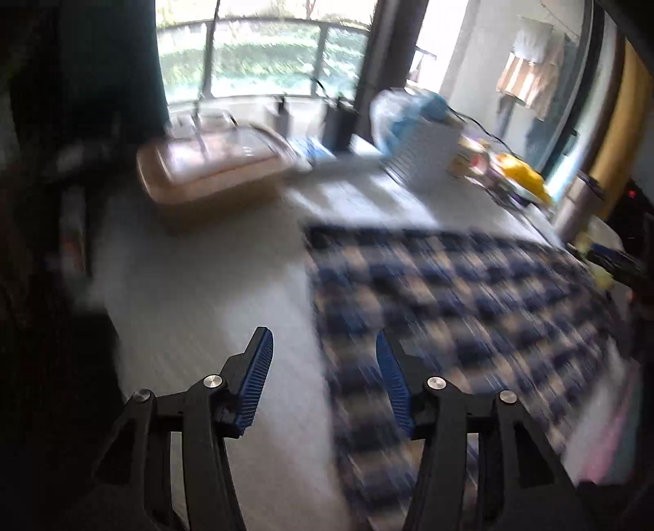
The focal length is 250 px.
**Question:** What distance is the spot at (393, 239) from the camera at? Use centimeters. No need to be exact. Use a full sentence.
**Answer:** The distance between the lens and the spot at (393, 239) is 25 centimeters.

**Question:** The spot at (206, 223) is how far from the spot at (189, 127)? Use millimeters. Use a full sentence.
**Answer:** Measured point to point, the spot at (189, 127) and the spot at (206, 223) are 125 millimeters apart.

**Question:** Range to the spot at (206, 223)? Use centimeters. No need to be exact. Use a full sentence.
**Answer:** Seen from the camera, the spot at (206, 223) lies at a depth of 23 centimeters.

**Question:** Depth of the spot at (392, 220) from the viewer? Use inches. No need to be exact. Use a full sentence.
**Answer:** The camera sees the spot at (392, 220) at a depth of 11 inches.

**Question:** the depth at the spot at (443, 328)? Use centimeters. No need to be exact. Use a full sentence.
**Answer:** The distance between the lens and the spot at (443, 328) is 18 centimeters.

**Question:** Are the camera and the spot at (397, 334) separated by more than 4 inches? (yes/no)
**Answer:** yes

